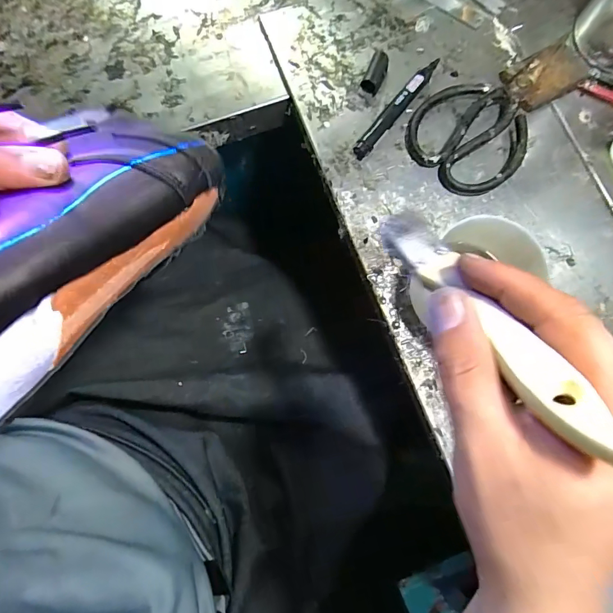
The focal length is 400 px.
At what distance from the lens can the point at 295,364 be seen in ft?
1.641

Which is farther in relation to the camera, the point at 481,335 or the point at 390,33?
the point at 390,33

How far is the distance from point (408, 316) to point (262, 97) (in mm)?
262

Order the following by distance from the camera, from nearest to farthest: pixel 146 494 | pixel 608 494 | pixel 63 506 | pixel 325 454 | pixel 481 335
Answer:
pixel 608 494 < pixel 481 335 < pixel 63 506 < pixel 146 494 < pixel 325 454

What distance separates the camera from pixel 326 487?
427 mm

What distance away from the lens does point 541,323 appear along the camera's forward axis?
0.483 feet

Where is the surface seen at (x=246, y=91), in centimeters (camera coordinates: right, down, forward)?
(-6.1, -21.8, 40.1)

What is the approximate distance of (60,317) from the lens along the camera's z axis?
157 millimetres

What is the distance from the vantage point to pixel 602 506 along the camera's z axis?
0.403ft

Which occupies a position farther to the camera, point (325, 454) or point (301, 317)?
point (301, 317)

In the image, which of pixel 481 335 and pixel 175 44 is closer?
pixel 481 335

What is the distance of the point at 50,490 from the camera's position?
0.287 metres

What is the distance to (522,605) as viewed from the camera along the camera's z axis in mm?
136

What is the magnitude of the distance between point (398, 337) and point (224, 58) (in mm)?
334

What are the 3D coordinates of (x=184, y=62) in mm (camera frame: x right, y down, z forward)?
(-125, -251, 407)

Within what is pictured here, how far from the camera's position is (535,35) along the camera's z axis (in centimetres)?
40.6

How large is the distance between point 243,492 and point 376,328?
0.809 feet

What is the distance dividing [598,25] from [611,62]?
0.125 ft

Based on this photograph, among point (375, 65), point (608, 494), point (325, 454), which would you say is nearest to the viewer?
point (608, 494)

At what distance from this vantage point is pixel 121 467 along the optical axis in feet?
1.121

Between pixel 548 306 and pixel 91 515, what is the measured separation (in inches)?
12.83

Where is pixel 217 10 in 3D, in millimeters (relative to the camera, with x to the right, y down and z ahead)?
(-93, -311, 415)

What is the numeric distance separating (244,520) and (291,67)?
462 mm
